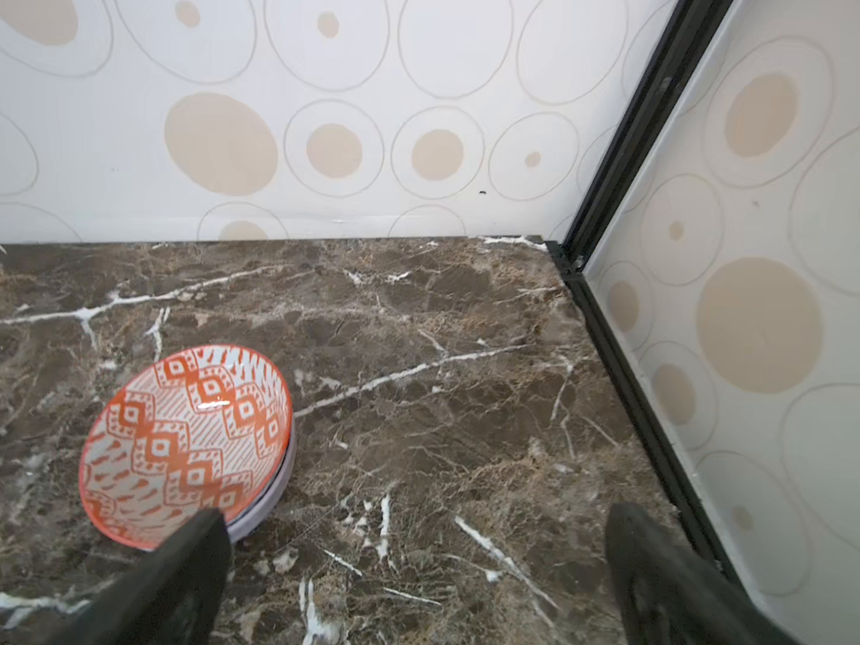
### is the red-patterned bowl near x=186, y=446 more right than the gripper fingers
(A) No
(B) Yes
A

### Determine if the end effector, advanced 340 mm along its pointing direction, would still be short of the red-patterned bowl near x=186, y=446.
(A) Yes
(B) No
B

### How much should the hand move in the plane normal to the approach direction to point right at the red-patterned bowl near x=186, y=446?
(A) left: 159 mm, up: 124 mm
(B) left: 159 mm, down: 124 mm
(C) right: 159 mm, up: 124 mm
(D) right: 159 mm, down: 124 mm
B

